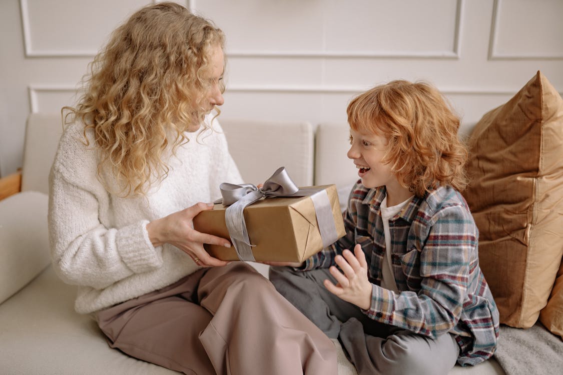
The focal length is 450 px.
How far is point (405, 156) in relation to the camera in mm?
1078

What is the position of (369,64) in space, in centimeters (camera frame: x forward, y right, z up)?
(186, 37, 51)

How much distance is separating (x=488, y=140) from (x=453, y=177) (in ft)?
0.82

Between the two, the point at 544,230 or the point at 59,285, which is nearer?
the point at 544,230

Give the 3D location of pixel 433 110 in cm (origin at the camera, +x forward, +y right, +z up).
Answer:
(107, 36, 18)

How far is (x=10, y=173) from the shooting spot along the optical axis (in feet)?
7.15

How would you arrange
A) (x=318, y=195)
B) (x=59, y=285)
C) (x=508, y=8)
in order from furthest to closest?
(x=508, y=8) > (x=59, y=285) > (x=318, y=195)

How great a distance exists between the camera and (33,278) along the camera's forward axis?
1462mm

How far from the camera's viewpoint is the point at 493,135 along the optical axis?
127 centimetres

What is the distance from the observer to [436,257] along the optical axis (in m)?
1.03

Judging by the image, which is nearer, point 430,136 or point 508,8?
point 430,136

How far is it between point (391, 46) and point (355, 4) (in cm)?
22

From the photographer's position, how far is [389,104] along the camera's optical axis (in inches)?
41.8

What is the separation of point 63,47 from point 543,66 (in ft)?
6.64

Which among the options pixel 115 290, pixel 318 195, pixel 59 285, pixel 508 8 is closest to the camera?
pixel 318 195

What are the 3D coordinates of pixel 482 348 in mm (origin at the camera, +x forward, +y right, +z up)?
(1075, 482, -385)

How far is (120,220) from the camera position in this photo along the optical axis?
3.83 ft

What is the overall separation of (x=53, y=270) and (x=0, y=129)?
98 cm

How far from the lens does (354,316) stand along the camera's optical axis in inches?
48.6

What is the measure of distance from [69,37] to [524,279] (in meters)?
1.96

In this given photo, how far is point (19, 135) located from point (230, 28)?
114 centimetres

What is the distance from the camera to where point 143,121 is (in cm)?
108
